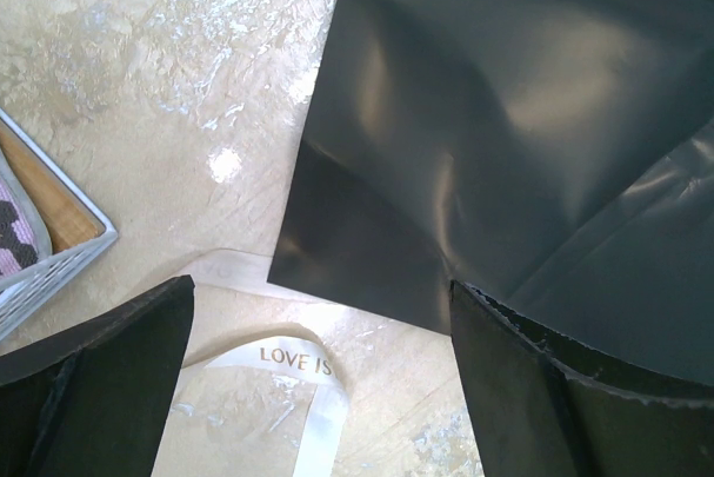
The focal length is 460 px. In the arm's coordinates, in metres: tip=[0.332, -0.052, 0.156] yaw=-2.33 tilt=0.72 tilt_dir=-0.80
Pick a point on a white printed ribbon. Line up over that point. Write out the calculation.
White printed ribbon: at (297, 358)
Where the gripper would land: (320, 224)
Offset right in the picture ≈ -0.014 m
Offset up in the picture ≈ -0.082 m
Picture right, in the arm's axes = (cos(yaw), sin(yaw)) = (cos(-2.33), sin(-2.33)) = (-0.688, -0.725)
Picture up, in the arm's axes = (-sin(yaw), cos(yaw)) = (0.725, -0.688)
Move = offset right × picture right + offset up × picture up = -0.014 × (-0.688, -0.725) + (-0.082) × (0.725, -0.688) = (-0.050, 0.067) m
Target = tip + move = (0.332, -0.052) + (-0.050, 0.067) = (0.282, 0.015) m
Distance to move = √((-0.050)² + 0.067²) = 0.084 m
Lined up already (within 0.02 m)? 0.084 ≥ 0.02, so no
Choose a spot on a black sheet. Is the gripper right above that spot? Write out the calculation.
Black sheet: at (508, 134)
Where the gripper would land: (320, 224)
Offset right in the picture ≈ 0.120 m
Offset up in the picture ≈ 0.057 m
Picture right, in the arm's axes = (cos(yaw), sin(yaw)) = (cos(-2.33), sin(-2.33)) = (-0.688, -0.725)
Picture up, in the arm's axes = (-sin(yaw), cos(yaw)) = (0.725, -0.688)
Move = offset right × picture right + offset up × picture up = 0.120 × (-0.688, -0.725) + 0.057 × (0.725, -0.688) = (-0.041, -0.126) m
Target = tip + move = (0.332, -0.052) + (-0.041, -0.126) = (0.291, -0.178) m
Distance to move = √((-0.041)² + (-0.126)²) = 0.133 m
Lined up (within 0.02 m)? 0.133 ≥ 0.02, so no
